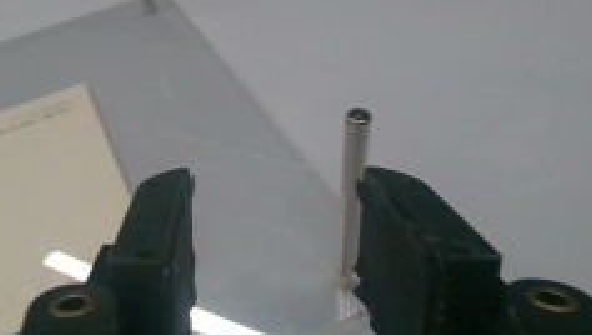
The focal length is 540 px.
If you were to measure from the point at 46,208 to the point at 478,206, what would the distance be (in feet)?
0.553

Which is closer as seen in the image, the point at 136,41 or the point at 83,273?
the point at 83,273

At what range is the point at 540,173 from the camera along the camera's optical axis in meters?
0.219

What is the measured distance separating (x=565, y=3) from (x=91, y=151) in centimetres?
25.7

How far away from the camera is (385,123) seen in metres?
0.244

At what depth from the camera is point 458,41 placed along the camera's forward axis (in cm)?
28.7

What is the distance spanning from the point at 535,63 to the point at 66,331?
0.261m

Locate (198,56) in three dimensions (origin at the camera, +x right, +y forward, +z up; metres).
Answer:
(-0.053, 0.290, 0.060)

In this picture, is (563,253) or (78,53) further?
(78,53)

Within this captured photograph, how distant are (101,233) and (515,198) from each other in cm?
15.6

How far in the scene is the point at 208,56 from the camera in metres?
0.290

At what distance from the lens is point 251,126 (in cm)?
24.6

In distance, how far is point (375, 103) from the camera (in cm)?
25.4

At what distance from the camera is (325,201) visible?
21.2 centimetres

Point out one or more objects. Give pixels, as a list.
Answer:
- pin (350, 188)

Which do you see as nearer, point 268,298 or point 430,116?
point 268,298

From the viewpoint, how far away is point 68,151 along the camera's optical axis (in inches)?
9.35

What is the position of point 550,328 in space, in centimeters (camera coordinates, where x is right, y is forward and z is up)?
(2.9, 6.6, -1.9)
